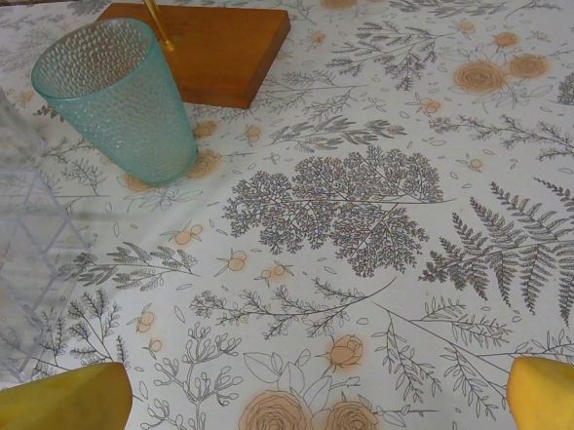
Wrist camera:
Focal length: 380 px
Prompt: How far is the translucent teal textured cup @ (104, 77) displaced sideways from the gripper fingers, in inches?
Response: left: 6 inches

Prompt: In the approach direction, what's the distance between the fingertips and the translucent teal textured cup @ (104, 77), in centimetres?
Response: 22 centimetres

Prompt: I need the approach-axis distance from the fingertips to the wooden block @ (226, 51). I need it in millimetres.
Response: 319 millimetres

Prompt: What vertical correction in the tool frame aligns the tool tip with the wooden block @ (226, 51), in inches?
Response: up: 3 inches

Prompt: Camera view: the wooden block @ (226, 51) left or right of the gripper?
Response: left

